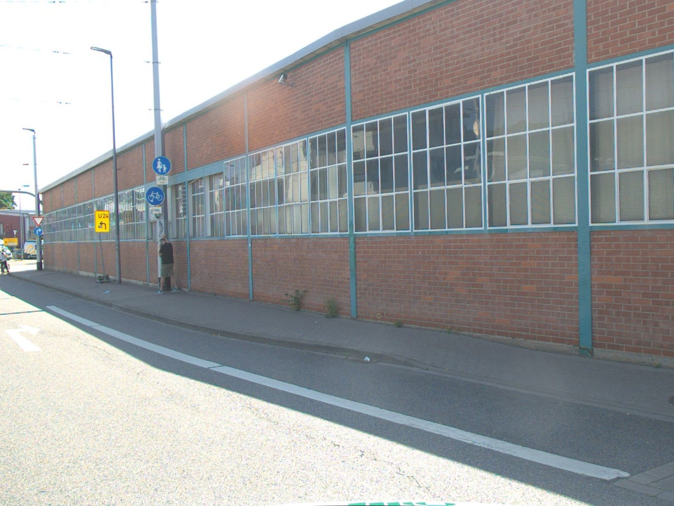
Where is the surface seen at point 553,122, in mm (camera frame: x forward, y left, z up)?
(9556, -3084, 1762)

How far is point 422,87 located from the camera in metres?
11.3

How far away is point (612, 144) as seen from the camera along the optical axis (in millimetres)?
8869

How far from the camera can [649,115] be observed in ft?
26.9

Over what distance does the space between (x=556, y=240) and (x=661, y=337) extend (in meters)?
1.87

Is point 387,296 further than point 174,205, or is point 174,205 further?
point 174,205

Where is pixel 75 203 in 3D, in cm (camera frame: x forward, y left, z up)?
(3952, 1493, 267)

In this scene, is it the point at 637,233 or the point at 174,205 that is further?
the point at 174,205

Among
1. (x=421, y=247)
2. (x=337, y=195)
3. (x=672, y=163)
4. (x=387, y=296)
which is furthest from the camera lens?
(x=337, y=195)

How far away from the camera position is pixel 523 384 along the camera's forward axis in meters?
7.73

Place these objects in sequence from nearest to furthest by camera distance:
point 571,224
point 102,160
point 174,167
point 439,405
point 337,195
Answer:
point 439,405, point 571,224, point 337,195, point 174,167, point 102,160

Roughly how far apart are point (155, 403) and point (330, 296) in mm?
6700

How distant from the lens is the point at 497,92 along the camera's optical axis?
9.94m

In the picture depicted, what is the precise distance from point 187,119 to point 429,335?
13.0 meters

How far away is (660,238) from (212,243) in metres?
13.9

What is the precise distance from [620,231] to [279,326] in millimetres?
6580

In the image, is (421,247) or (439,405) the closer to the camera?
(439,405)

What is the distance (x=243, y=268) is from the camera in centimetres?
1777

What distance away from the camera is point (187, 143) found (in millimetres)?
21387

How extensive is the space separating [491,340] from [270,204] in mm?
7588

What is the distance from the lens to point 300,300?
14.9 metres

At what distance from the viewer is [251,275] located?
17247 mm

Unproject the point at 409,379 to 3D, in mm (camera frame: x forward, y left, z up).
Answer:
(8236, -876, -1458)
